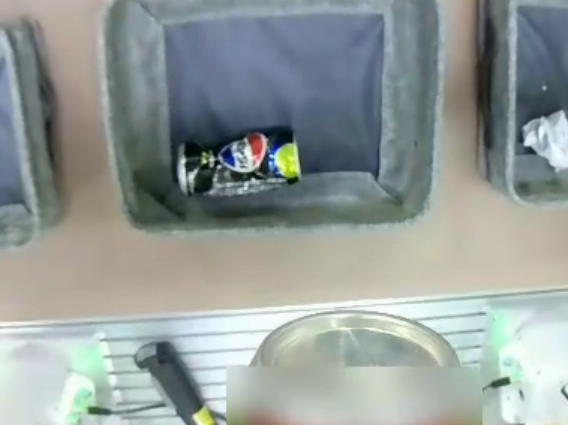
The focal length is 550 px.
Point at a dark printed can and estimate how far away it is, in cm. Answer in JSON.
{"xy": [257, 163], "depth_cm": 48.2}
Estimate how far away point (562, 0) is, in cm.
47.8
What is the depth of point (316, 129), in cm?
51.9
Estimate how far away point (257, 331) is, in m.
0.78
